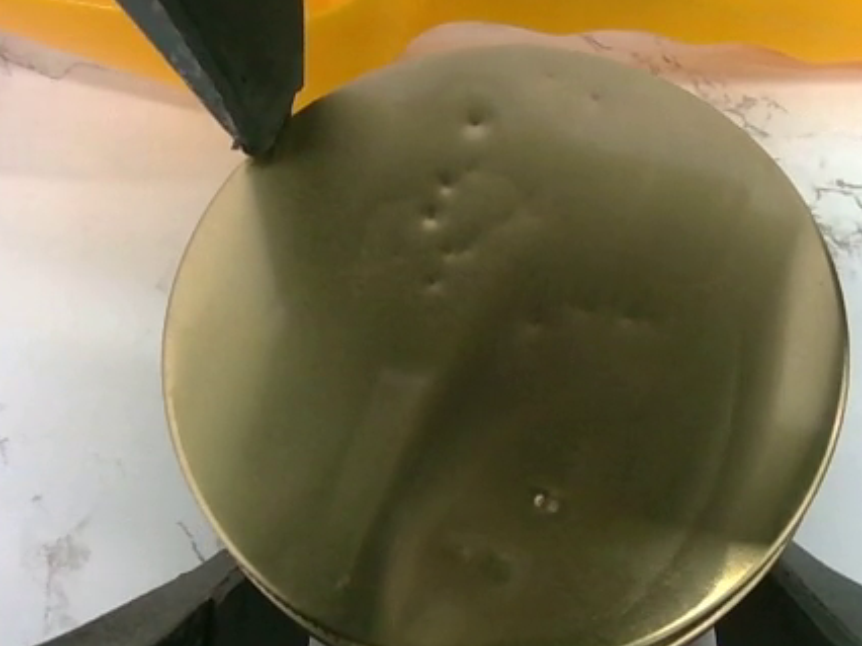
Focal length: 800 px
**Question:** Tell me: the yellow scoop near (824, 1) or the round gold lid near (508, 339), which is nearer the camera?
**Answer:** The round gold lid is nearer.

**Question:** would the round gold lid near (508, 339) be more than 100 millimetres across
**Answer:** no

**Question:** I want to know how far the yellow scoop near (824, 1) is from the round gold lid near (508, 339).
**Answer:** 12.1 centimetres

